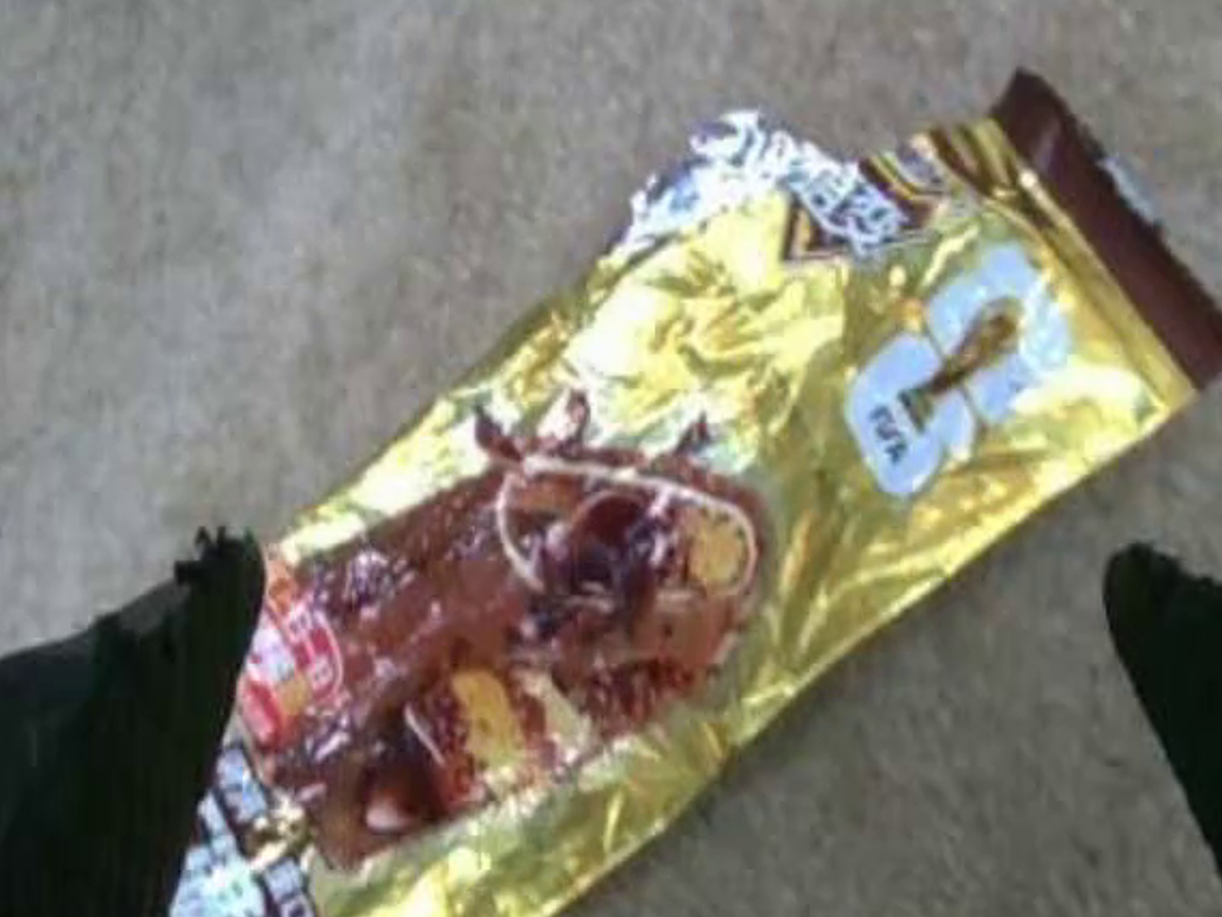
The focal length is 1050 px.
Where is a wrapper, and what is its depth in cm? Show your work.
Position in the image: (830, 370)
Endpoints: (373, 462), (667, 823)
Apparent span = √((667 − 373)² + (823 − 462)²) = 466 px
Physical span ≈ 7.1 cm
Distance = focal length × physical span / apparent span = 1050 × 7.1 / 466 = 16.0 cm
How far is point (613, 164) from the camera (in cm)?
19.4
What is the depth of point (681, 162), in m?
0.176
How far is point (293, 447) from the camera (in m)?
0.201
